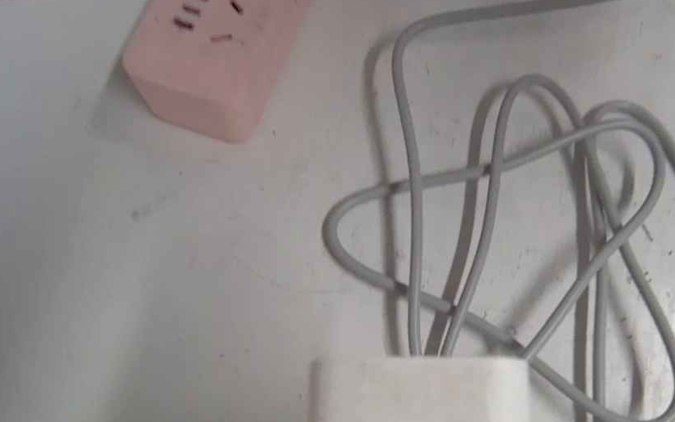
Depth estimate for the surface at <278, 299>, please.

19.8 cm or so.

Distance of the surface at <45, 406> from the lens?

Maybe 18.7 cm.

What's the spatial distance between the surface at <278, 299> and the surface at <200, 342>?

Around 3.0 cm, point to point.

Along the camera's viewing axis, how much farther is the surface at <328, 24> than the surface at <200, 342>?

I'd say 5.5 cm.

